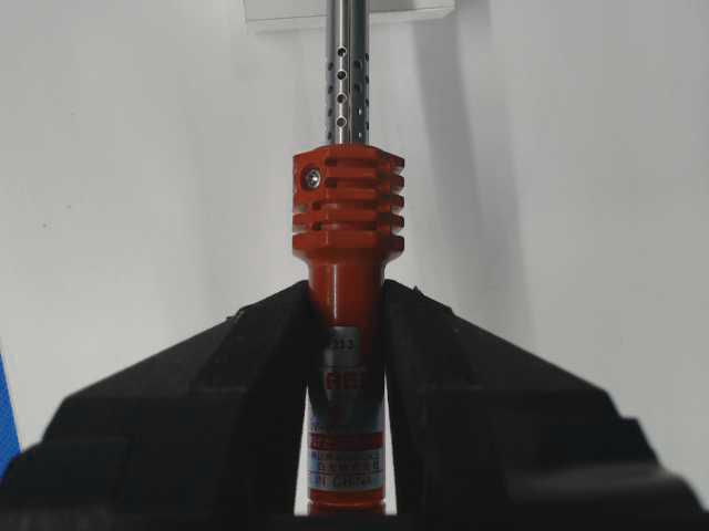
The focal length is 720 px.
### How far back from the lens is the spot at (671, 30) in centimeters? Just the number.
20.7

### How far back from the lens is the soldering iron seen at (346, 366) in centimeters? Just the number.
14.3

### How far back from the lens is the spot at (583, 125) in centimeters? Just the number.
21.0

### How far back from the lens is the spot at (704, 139) in centimeters? Just the number.
21.3

### How far back from the lens is the spot at (628, 184) in centimeters? Just the number.
21.4

